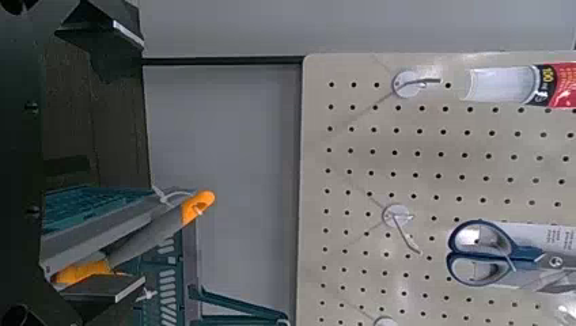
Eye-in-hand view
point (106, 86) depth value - 412 millimetres
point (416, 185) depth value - 392 millimetres
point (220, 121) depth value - 454 millimetres
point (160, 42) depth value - 443 millimetres
